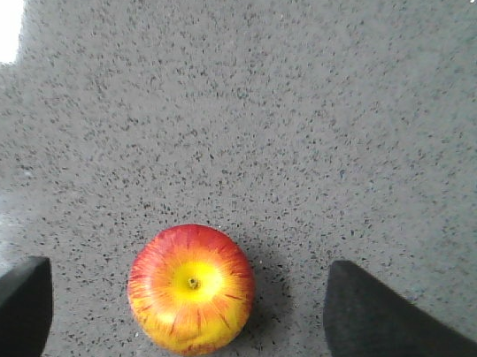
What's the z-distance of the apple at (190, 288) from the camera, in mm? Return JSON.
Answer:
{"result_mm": 236}
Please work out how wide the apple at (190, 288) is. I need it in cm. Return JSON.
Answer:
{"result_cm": 6.8}
